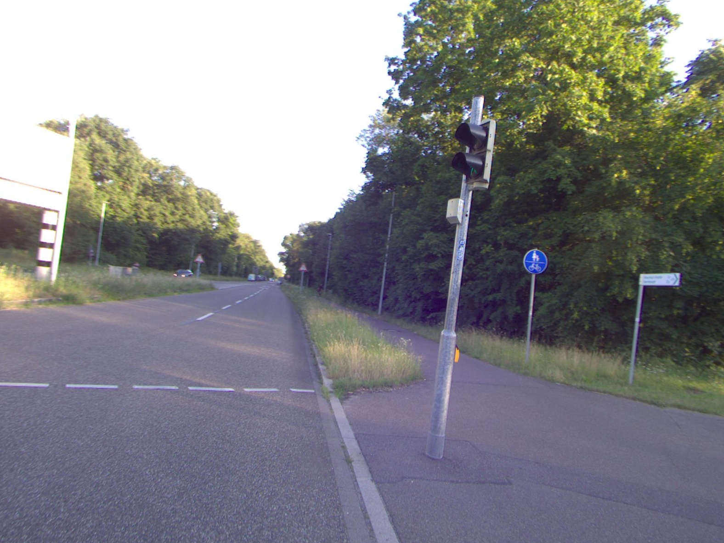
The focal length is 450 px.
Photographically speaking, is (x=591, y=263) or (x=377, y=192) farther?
(x=377, y=192)

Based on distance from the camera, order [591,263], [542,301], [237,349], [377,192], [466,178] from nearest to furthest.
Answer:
[466,178], [237,349], [591,263], [542,301], [377,192]

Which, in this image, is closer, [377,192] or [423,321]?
[423,321]

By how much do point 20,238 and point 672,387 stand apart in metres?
60.3

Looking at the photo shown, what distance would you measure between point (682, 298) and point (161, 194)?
264 ft

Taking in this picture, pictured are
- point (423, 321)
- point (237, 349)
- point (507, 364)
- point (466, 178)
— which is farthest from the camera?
point (423, 321)

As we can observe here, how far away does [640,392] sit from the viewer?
972 centimetres

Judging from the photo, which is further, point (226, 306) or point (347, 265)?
point (347, 265)

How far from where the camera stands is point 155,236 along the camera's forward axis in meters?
77.0

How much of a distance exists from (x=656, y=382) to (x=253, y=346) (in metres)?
9.80

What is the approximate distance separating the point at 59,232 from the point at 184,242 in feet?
230

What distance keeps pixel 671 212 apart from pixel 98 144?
222ft

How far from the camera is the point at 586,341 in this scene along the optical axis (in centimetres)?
1636

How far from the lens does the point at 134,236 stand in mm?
70521

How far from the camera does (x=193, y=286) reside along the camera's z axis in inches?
1263

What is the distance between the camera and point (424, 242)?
21.1m

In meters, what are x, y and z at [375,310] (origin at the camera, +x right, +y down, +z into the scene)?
(0.98, 2.84, 33.74)

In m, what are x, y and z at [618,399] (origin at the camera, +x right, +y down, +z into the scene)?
(5.00, 2.42, 8.88)

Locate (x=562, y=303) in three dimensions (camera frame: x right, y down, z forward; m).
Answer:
(7.25, 1.13, 16.49)

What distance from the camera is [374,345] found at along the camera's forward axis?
34.7ft

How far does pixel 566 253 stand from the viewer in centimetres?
1840

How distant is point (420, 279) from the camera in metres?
21.8

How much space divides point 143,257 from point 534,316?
67.1 m
